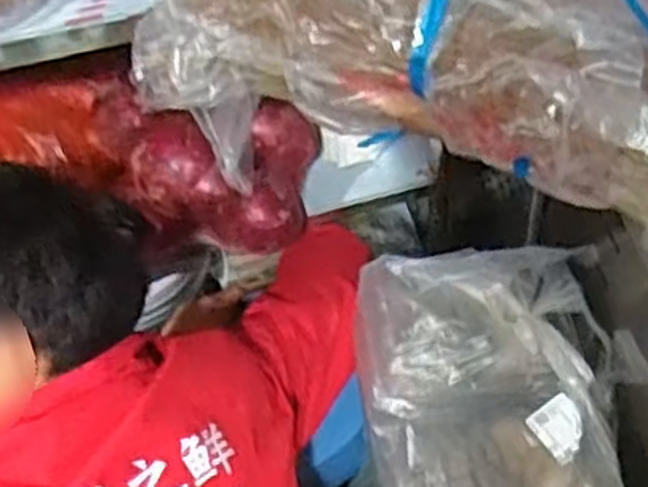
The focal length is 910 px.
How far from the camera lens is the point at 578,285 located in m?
1.012

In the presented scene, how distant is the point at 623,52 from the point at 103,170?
0.748 m

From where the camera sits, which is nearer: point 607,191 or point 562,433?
point 607,191

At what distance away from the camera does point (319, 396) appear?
1029 millimetres

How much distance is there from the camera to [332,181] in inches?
50.03

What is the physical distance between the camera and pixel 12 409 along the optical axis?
2.618 ft

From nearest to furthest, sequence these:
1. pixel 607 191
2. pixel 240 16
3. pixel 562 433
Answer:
pixel 607 191 → pixel 240 16 → pixel 562 433

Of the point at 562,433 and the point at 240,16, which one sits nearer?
the point at 240,16

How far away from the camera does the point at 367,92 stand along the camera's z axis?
776mm

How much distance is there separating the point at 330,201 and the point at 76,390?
0.543 meters

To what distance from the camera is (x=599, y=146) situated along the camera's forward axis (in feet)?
2.159

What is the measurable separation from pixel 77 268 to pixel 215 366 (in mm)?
155

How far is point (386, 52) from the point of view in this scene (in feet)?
2.421

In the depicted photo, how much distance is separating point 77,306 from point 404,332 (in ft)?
1.056

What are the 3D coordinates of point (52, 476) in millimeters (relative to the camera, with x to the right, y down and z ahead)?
(-215, 188, 750)

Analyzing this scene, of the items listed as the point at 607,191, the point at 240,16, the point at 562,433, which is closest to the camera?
the point at 607,191

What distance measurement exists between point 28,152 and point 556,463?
72.6 centimetres

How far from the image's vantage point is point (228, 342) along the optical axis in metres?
0.917

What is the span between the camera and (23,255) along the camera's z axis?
2.614 feet

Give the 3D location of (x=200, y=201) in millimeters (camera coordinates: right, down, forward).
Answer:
(-141, -46, 1126)

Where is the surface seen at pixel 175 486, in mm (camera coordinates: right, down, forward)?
(-127, 209, 787)

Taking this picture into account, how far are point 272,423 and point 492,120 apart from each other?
15.20 inches
